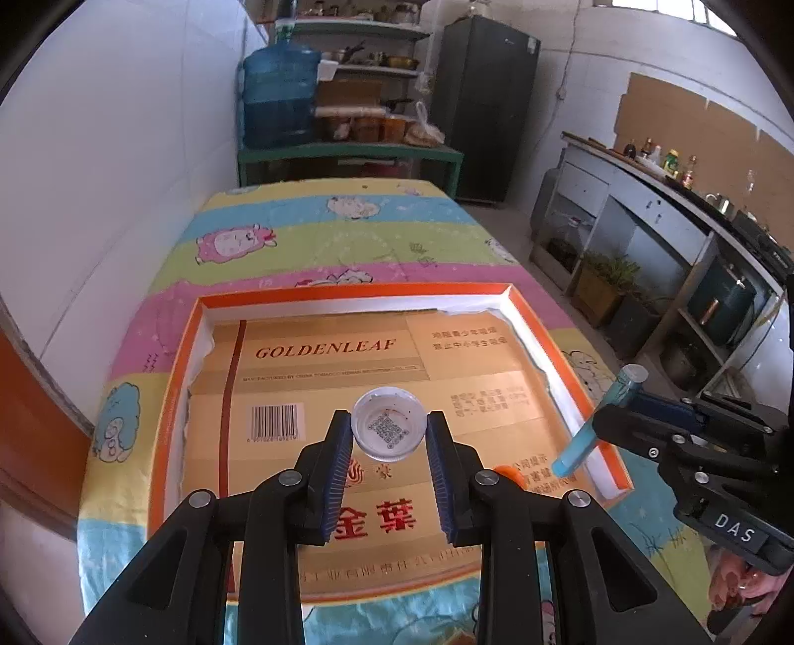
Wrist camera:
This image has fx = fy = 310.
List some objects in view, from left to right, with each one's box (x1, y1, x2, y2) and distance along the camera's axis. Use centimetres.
- brown cardboard sheet: [182, 311, 595, 602]; 20.2 cm
- white plastic bag: [404, 101, 445, 147]; 94.2 cm
- potted plant: [572, 252, 640, 327]; 107.9 cm
- potted plant: [605, 287, 669, 360]; 94.3 cm

